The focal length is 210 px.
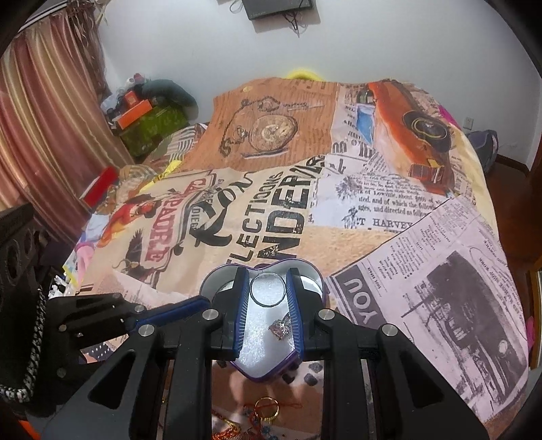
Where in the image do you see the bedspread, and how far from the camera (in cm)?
[338, 244], 19.5 cm

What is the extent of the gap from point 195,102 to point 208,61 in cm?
39.0

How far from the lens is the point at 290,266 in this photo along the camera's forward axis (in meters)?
0.164

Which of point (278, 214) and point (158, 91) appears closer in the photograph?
point (278, 214)

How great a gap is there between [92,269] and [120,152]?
165.8 cm

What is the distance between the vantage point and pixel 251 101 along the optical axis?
1.761ft

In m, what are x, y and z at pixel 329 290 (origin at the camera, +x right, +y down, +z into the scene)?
(0.057, 0.058, 0.171)

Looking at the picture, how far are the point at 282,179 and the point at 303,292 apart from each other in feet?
0.648

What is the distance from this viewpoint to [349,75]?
961 mm

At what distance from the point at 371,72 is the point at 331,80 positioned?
10.42 inches

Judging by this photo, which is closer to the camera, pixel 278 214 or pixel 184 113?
pixel 278 214

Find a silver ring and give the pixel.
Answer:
(267, 290)

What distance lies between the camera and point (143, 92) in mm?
1111

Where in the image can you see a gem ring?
(281, 327)

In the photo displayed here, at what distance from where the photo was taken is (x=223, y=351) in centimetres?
6.5

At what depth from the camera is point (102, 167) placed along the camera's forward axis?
1.338m

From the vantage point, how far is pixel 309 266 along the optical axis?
159 millimetres

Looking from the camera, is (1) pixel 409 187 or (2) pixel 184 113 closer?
(1) pixel 409 187

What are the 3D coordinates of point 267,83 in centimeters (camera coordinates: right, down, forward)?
(1.0, -46.2, 57.9)

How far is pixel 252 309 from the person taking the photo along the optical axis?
6.06 inches
